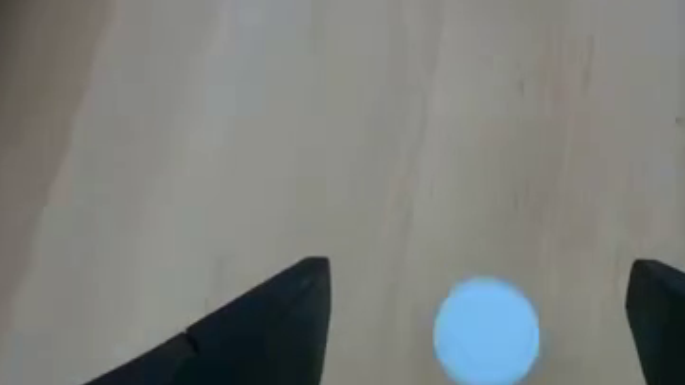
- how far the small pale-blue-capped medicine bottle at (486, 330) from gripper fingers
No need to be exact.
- 5 centimeters
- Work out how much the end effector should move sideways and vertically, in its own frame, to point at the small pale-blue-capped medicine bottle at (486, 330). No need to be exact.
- 1 centimeter to the right; 3 centimeters down
